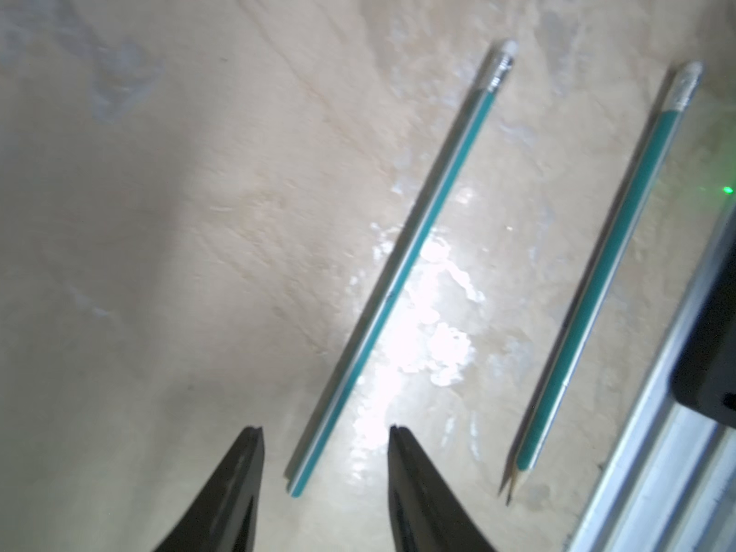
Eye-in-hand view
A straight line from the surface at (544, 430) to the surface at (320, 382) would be 101 mm long.
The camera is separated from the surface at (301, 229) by 115 mm.
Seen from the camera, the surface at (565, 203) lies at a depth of 135 mm.
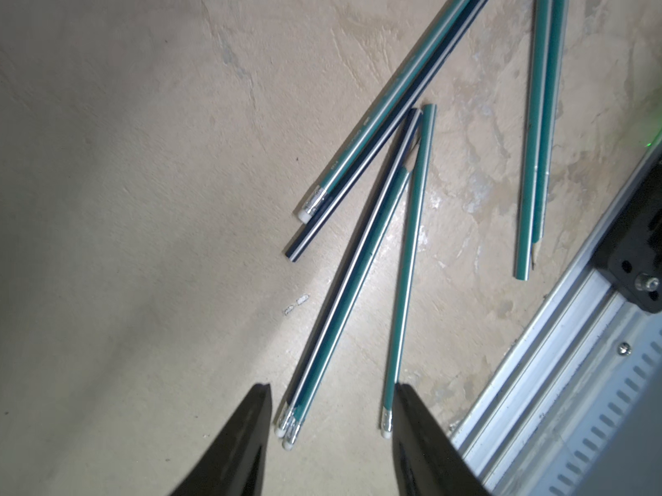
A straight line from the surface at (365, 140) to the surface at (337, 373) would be 124 mm long.
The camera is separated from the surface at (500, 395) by 194 mm.
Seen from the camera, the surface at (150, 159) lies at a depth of 127 mm.
